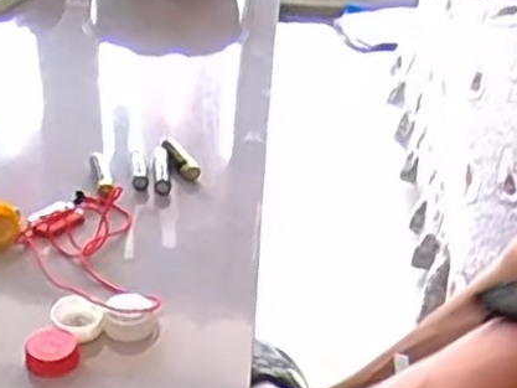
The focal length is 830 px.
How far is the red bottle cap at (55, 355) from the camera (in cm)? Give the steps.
Edge pixels: (23, 351), (80, 351)
Physical span ≈ 3.2 cm
Span in the image = 80 − 23 = 57 px
Distance = focal length × physical span / span in the image = 830 × 3.2 / 57 = 46.6 cm
